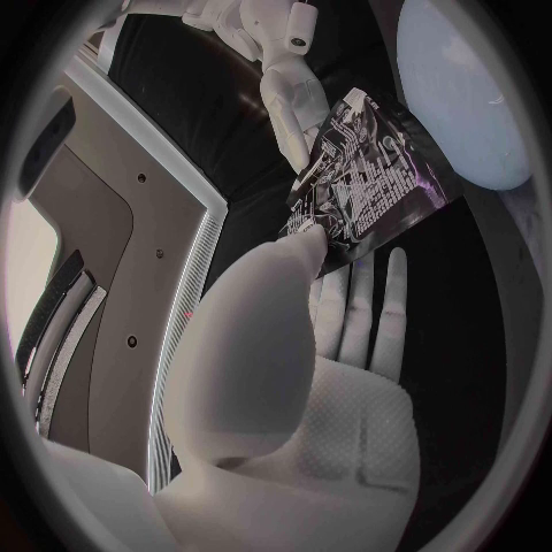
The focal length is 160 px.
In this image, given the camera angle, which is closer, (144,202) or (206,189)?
(144,202)

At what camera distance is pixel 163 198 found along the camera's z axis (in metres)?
1.06

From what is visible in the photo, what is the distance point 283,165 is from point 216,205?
0.77 metres

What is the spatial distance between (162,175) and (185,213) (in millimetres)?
366

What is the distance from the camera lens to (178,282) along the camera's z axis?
113.8 centimetres

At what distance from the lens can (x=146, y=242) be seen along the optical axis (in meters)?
0.95

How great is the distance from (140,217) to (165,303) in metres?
0.58

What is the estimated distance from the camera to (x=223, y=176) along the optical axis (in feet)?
4.41

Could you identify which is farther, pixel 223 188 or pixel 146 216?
pixel 223 188

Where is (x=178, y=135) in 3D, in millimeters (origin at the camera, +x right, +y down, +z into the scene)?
(-938, -1080, 1061)

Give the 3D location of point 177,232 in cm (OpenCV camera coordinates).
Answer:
(-86.4, -30.7, 116.0)

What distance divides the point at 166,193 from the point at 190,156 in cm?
40.7

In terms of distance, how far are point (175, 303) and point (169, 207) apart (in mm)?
658

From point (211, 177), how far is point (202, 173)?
0.09 meters

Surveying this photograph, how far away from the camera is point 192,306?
1180 mm

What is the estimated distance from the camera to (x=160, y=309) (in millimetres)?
996

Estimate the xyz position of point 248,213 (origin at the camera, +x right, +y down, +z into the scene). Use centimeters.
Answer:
(-24.1, -42.8, 124.5)

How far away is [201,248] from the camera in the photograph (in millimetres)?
1319

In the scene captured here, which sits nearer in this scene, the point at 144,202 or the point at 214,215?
the point at 144,202

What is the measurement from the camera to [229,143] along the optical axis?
1.07 m

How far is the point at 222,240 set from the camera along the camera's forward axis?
4.524 feet
